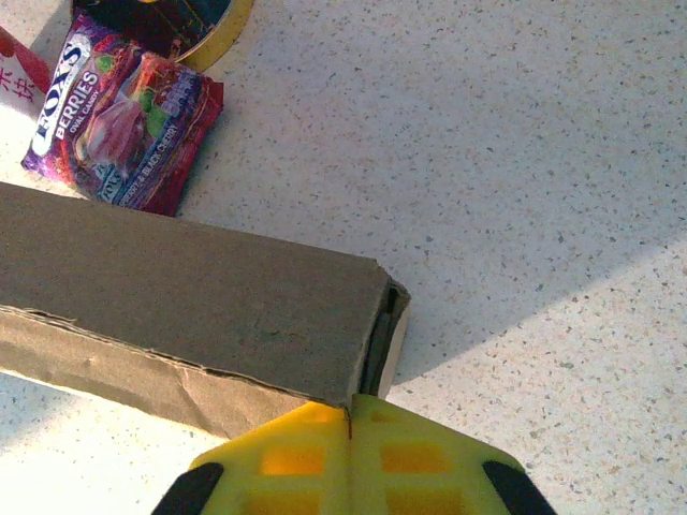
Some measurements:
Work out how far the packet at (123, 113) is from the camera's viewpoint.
28.6 centimetres
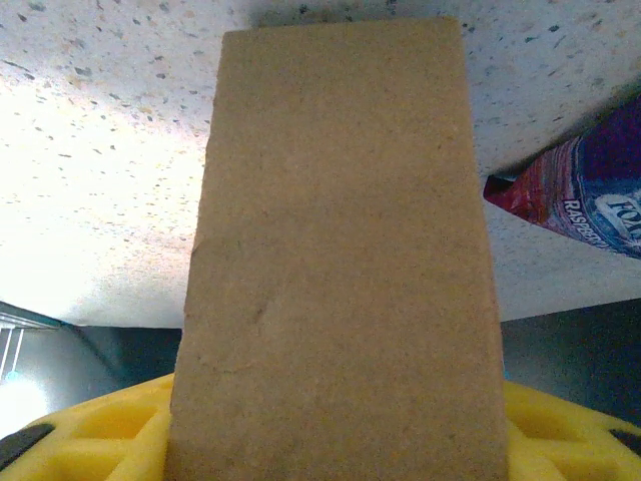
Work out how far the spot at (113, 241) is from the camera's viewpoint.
24.2 centimetres
